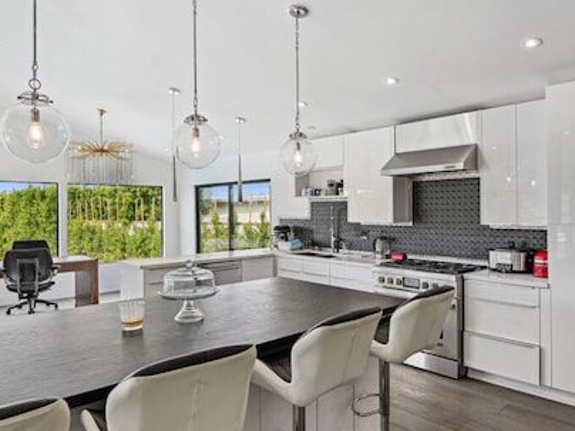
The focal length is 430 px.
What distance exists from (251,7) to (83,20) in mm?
1634

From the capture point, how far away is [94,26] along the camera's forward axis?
12.3ft

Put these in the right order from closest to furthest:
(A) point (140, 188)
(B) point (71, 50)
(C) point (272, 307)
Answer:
(C) point (272, 307)
(B) point (71, 50)
(A) point (140, 188)

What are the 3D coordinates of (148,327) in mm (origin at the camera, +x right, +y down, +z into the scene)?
(-674, 547, 2107)

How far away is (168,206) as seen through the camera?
8404 millimetres

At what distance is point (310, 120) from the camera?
507 centimetres

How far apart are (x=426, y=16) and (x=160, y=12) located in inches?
79.5

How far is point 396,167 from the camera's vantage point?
166 inches

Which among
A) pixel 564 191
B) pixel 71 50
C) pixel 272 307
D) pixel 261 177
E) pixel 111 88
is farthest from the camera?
pixel 261 177

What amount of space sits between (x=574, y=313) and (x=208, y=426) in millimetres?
2890

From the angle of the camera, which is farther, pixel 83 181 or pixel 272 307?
pixel 83 181

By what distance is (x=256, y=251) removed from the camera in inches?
230

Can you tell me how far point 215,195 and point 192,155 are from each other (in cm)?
527

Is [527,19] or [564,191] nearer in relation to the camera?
[527,19]

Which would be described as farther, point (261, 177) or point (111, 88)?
point (261, 177)

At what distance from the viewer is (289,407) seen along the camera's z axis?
2.21 meters

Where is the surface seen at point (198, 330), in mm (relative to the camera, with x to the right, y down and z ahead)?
(-419, 546, 2042)

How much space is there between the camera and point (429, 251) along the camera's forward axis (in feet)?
15.0

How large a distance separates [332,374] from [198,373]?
676 millimetres

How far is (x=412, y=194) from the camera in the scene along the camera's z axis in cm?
465

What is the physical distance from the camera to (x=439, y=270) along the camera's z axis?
3.77m

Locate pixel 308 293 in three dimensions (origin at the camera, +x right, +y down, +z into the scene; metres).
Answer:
(0.14, 0.52, 2.84)

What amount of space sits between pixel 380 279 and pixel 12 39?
4397 millimetres
